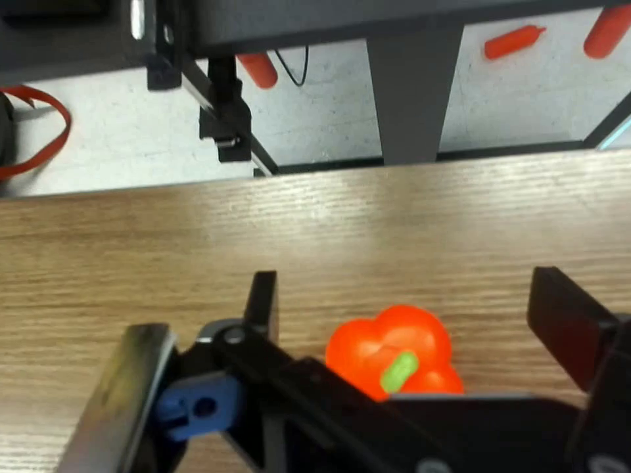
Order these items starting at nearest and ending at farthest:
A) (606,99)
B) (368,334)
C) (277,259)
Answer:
(368,334) → (277,259) → (606,99)

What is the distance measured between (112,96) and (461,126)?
0.772m

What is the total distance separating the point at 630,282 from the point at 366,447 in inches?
7.58

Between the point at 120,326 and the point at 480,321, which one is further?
the point at 120,326

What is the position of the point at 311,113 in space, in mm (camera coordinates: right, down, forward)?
(-8, -268, 1055)

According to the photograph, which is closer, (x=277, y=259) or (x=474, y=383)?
(x=474, y=383)

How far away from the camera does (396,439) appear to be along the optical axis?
0.243 ft

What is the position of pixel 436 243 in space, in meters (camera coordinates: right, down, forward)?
(0.058, 0.003, 0.231)

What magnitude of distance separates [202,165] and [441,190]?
2.851 ft

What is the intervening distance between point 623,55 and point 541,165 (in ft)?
3.174

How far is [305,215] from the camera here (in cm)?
24.6

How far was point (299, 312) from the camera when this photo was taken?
0.240 m

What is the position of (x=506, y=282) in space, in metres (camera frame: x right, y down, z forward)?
(0.089, 0.022, 0.222)

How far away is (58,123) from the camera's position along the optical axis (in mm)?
1103

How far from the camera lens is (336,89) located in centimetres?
105.1

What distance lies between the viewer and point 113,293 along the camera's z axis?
0.261 m

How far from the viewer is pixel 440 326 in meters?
0.196

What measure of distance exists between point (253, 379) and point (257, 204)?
6.39 inches

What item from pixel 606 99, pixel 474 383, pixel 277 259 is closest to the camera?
pixel 474 383

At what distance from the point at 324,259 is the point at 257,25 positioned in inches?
5.08

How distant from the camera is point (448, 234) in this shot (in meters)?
0.231

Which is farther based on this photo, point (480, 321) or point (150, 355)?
point (480, 321)

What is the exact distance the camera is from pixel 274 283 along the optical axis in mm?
146
